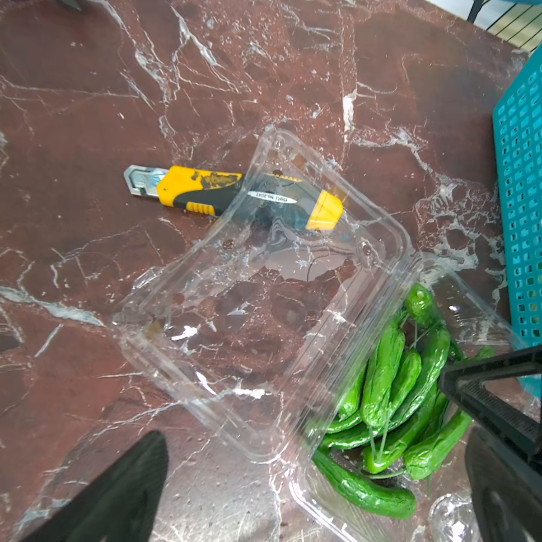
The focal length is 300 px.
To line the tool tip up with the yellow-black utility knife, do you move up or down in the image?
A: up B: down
A
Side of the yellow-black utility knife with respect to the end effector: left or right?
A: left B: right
A
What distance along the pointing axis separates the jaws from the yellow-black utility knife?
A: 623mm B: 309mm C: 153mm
C
